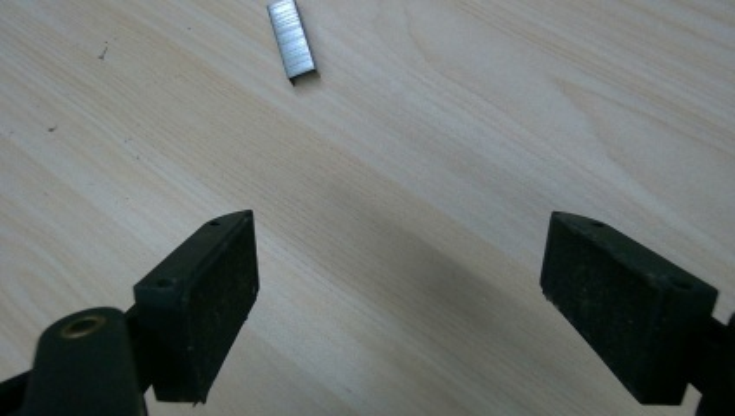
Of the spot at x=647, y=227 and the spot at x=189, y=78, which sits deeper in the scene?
The spot at x=189, y=78 sits farther back.
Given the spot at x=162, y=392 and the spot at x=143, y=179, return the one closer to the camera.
The spot at x=162, y=392 is the nearer one.
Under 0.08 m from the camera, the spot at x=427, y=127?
No
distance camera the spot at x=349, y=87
The spot at x=349, y=87 sits about 0.158 m away.
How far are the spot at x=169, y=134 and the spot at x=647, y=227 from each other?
It's about 0.196 m.
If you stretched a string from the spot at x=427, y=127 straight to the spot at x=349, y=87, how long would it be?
Estimated: 0.037 m.
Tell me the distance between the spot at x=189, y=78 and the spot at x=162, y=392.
0.142 m
